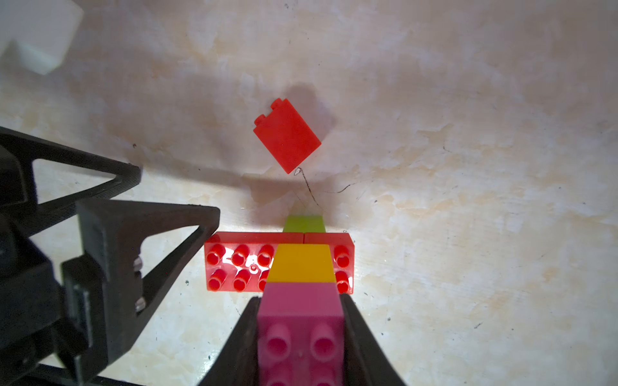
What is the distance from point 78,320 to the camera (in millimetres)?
83

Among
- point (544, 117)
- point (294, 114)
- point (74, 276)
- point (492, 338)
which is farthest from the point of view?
point (492, 338)

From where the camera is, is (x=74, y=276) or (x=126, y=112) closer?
(x=74, y=276)

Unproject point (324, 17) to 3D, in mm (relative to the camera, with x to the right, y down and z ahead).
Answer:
(19, -123, 169)

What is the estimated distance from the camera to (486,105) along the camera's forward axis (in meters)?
0.174

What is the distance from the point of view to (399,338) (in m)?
0.205

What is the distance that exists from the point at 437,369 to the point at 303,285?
8.44 inches

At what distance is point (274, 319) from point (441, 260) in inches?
7.03

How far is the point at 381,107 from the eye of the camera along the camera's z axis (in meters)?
0.177

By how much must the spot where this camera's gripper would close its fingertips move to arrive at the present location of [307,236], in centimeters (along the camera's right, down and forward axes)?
(0.4, -1.7, 5.7)

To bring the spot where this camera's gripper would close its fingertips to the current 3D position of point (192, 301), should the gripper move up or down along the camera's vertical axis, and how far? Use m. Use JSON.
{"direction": "down", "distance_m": 0.054}

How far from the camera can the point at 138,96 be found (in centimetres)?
18.4

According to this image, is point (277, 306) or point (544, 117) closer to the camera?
point (277, 306)

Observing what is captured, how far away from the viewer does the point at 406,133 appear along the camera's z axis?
0.179 meters

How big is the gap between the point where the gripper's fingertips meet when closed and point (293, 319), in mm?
19

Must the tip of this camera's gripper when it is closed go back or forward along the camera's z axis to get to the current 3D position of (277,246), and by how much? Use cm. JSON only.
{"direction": "forward", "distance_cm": 4.5}

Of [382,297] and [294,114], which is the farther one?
[382,297]

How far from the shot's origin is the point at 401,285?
0.649ft

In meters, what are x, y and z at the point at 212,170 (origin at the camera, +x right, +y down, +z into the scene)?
(-0.078, -0.013, 0.190)

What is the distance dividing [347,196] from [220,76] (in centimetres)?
14.2

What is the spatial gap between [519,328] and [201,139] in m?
0.329

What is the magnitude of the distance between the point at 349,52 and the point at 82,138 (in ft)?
0.786

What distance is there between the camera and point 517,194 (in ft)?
0.598

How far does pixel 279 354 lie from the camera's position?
7.6 cm

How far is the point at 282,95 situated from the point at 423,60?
0.114 metres

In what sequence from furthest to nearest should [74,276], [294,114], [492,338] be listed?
1. [492,338]
2. [294,114]
3. [74,276]

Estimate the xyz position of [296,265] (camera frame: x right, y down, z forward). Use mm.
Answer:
(-2, 37, 109)
